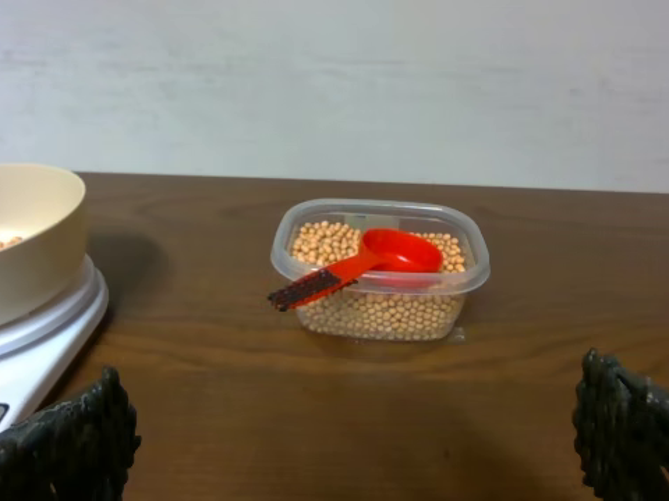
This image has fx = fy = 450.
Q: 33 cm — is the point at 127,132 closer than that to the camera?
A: No
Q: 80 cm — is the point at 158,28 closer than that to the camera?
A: Yes
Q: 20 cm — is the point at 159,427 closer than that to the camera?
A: No
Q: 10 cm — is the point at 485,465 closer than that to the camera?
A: No
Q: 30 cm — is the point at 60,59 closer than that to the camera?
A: No
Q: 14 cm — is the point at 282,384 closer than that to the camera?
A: No
